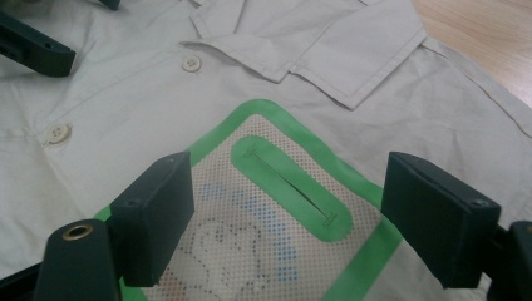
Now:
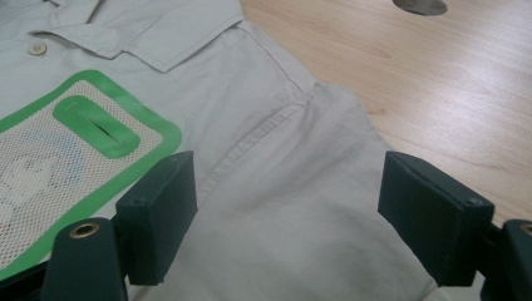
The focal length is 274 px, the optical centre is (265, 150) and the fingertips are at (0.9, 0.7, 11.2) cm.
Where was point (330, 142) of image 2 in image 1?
out of view
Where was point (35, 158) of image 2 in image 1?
[228, 227]
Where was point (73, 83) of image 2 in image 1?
[246, 117]
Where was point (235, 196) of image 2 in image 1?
out of view
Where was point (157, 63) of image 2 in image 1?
[339, 94]
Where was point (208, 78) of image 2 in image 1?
[413, 123]
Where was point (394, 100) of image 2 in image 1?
out of view
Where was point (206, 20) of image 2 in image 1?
[386, 36]
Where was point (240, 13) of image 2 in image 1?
[421, 26]
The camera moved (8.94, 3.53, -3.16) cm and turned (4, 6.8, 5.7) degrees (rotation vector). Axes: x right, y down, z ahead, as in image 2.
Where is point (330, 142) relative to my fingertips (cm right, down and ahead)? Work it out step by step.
Same point in image 1: out of view, so can't triangulate
Estimated depth ≈ 14.8 cm
Right of the camera = (x − centre x) × depth / focal length = (330 − 265) × 14.8 / 274 = 3.5 cm
Down from the camera = (y − centre y) × depth / focal length = (142 − 150) × 14.8 / 274 = -0.4 cm
Offset = (right, down, depth) − fingertips = (3.5, -0.4, 14.8) − (0.9, 0.7, 11.2) = (2.6, -1.1, 3.6) cm
Would closing now pinch that exact spot? no
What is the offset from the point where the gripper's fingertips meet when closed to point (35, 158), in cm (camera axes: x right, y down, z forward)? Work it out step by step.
Same point in image 1: (228, 227)
Lens distortion: small
With the camera's turn undone = (228, 227) rotated by (-4, -6.8, -5.7) degrees = (202, 255)
Shift in x = 202 − 35 = 167 px
Pixels from centre = 202 − 265 = -63 px
Depth = (focal length × move right − pixels from centre × move ahead) / shift = (274 × 8.94 − (-63) × (-3.16)) / 167 = (2449.56 − 199.08) / 167 = 2250.48 / 167 = 13.5 cm
Right of the camera ≈ -11.5 cm
Down from the camera ≈ 0.4 cm
Offset = (right, down, depth) − fingertips = (-11.5, 0.4, 13.5) − (0.9, 0.7, 11.2) = (-12.4, -0.3, 2.3) cm
Would closing now pinch that exact spot? no
